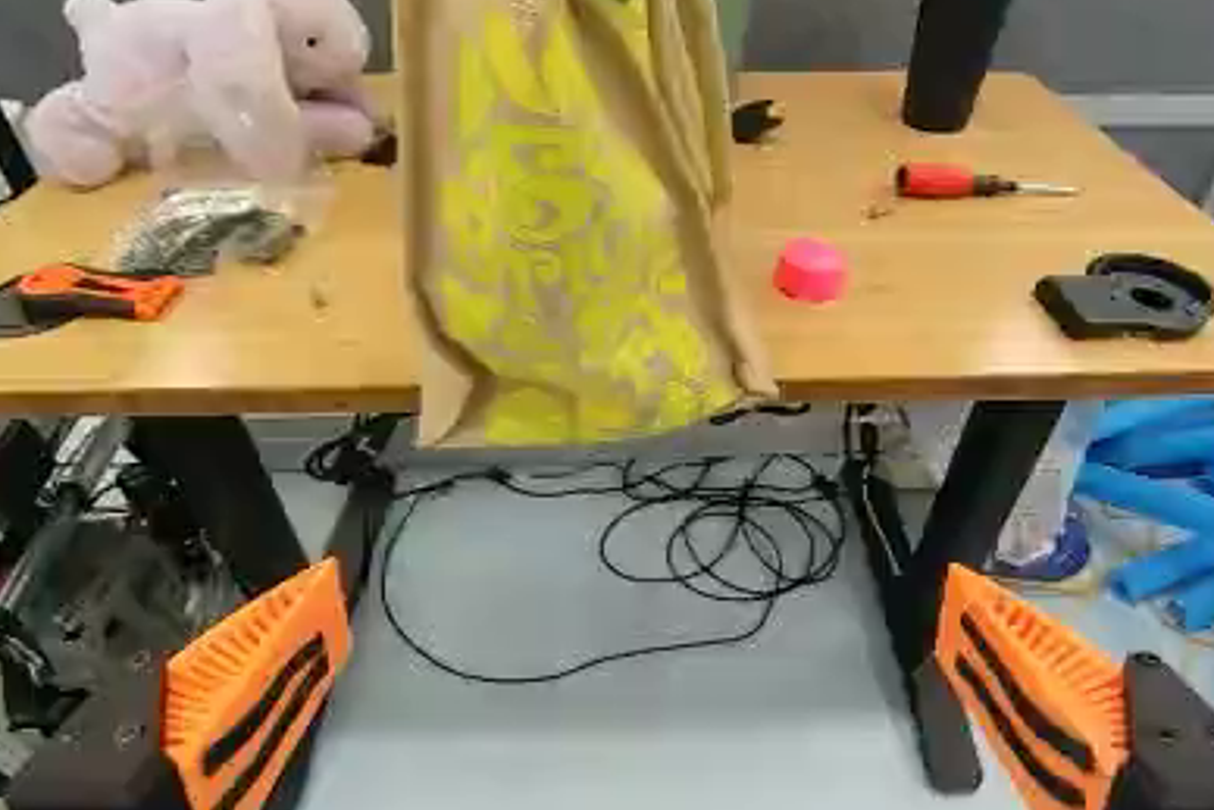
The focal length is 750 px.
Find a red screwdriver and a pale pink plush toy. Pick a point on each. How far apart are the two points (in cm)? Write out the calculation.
Red screwdriver: at (918, 179), depth ~ 66.8 cm
Pale pink plush toy: at (245, 70), depth ~ 61.5 cm
Difference across the image ~ 58.2 cm
Depth difference = 66.8 - 61.5 = 5.3 cm
Straight-line distance = sqrt(difference across the image**2 + depth difference**2) = sqrt(58.2**2 + 5.3**2) = 58.4 cm
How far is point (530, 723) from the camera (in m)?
1.04
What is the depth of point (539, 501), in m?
1.36
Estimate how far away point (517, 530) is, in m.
1.31
